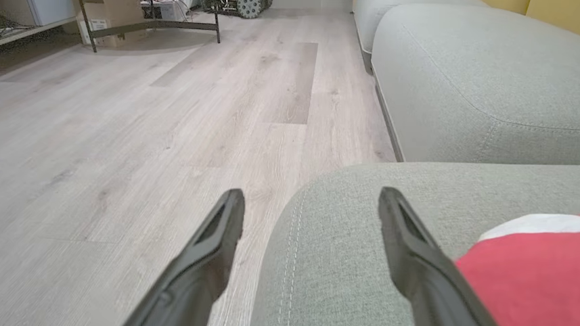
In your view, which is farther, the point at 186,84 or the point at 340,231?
the point at 186,84

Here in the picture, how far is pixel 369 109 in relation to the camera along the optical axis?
4.337 ft

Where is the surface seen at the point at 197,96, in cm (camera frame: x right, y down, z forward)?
(-39.0, -28.2, 145.3)

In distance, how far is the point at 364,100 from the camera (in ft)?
4.61

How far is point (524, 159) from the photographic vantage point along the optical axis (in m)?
0.49

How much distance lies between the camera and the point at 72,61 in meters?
1.87

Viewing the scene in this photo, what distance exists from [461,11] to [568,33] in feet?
1.19

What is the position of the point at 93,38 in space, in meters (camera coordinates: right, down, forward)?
(-1.124, -0.711, 1.960)

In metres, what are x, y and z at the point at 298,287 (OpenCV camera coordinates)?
(0.007, 0.093, 0.259)

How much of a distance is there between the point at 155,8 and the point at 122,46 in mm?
537

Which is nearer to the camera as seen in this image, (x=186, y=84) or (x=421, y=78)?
(x=421, y=78)

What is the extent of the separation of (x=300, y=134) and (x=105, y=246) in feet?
2.13

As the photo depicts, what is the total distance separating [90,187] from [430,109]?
870 millimetres

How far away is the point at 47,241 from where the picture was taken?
0.77m

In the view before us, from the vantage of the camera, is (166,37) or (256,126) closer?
(256,126)

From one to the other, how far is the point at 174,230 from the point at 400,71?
0.72 metres

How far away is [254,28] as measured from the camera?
2540 mm

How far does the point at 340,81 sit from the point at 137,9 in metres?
1.49

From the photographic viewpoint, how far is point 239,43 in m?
2.18

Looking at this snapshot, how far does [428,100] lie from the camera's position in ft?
2.28

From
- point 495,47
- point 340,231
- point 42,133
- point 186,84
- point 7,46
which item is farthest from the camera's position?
point 7,46

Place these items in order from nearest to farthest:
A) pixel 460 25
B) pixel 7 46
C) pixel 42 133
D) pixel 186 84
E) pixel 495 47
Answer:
pixel 495 47 → pixel 460 25 → pixel 42 133 → pixel 186 84 → pixel 7 46

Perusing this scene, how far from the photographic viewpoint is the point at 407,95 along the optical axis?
2.782 ft
